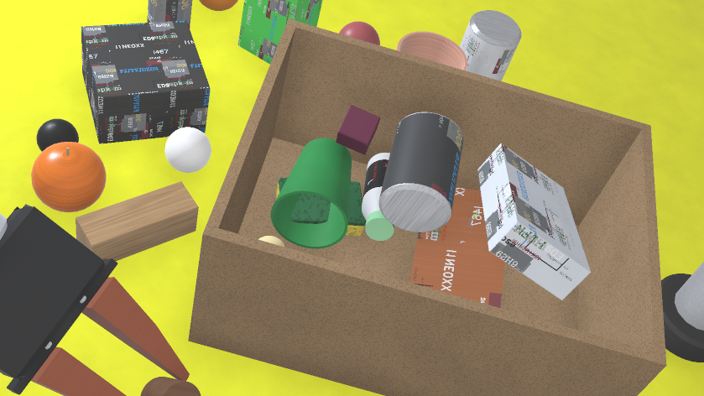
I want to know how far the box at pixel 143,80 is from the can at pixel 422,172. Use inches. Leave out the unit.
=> 12.8
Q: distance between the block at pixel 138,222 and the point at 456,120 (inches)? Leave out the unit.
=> 14.0
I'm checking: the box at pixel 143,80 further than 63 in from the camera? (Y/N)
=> N
